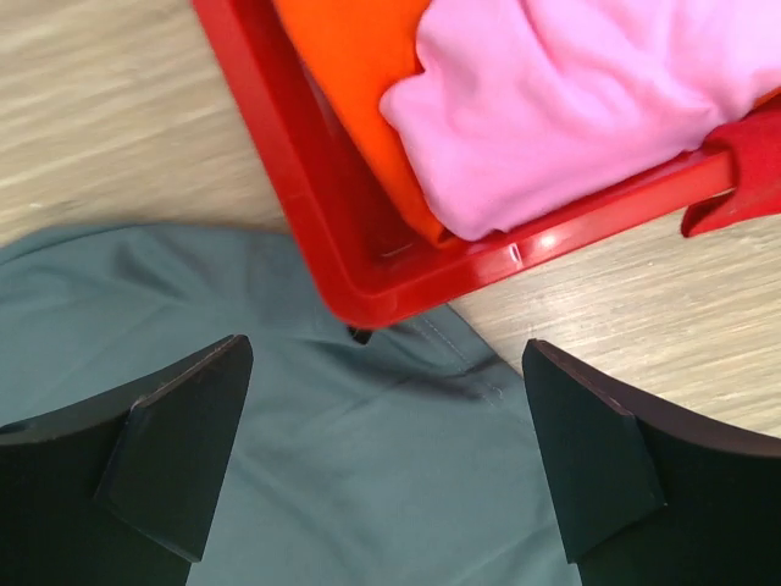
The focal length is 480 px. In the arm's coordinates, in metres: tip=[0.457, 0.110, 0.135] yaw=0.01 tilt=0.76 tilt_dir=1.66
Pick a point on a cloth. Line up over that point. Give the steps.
Cloth: pixel (543, 100)
Spot straight below the gripper: (391, 328)
Offset right in the picture ≈ 0.059 m
Offset up in the picture ≈ 0.091 m
Picture right, in the arm's axes = (cos(yaw), sin(yaw)) = (cos(0.01), sin(0.01)) = (1.000, 0.010)
Picture up, in the arm's axes = (-sin(yaw), cos(yaw)) = (-0.010, 1.000)
Move = offset right × picture right + offset up × picture up = 0.059 × (1.000, 0.010) + 0.091 × (-0.010, 1.000) = (0.058, 0.092) m
Target = tip + move = (0.457, 0.110) + (0.058, 0.092) = (0.515, 0.202) m
Length of the move = √(0.058² + 0.092²) = 0.109 m
Lined up already (within 0.02 m)? 0.109 ≥ 0.02, so no
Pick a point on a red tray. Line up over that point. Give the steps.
Red tray: pixel (378, 275)
Spot straight below the gripper: (391, 328)
Offset right in the picture ≈ -0.008 m
Offset up in the picture ≈ 0.019 m
Picture right, in the arm's axes = (cos(yaw), sin(yaw)) = (cos(0.01), sin(0.01)) = (1.000, 0.010)
Picture up, in the arm's axes = (-sin(yaw), cos(yaw)) = (-0.010, 1.000)
Move = offset right × picture right + offset up × picture up = -0.008 × (1.000, 0.010) + 0.019 × (-0.010, 1.000) = (-0.008, 0.019) m
Target = tip + move = (0.457, 0.110) + (-0.008, 0.019) = (0.449, 0.129) m
Length of the move = √((-0.008)² + 0.019²) = 0.021 m
Lined up already (within 0.02 m)? 0.021 ≥ 0.02, so no
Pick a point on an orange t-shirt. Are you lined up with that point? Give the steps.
Orange t-shirt: pixel (356, 45)
Spot straight below the gripper: (391, 328)
Offset right in the picture ≈ -0.017 m
Offset up in the picture ≈ 0.114 m
Picture right, in the arm's axes = (cos(yaw), sin(yaw)) = (cos(0.01), sin(0.01)) = (1.000, 0.010)
Picture up, in the arm's axes = (-sin(yaw), cos(yaw)) = (-0.010, 1.000)
Move = offset right × picture right + offset up × picture up = -0.017 × (1.000, 0.010) + 0.114 × (-0.010, 1.000) = (-0.018, 0.114) m
Target = tip + move = (0.457, 0.110) + (-0.018, 0.114) = (0.439, 0.224) m
Length of the move = √((-0.018)² + 0.114²) = 0.115 m
Lined up (within 0.02 m)? 0.115 ≥ 0.02, so no
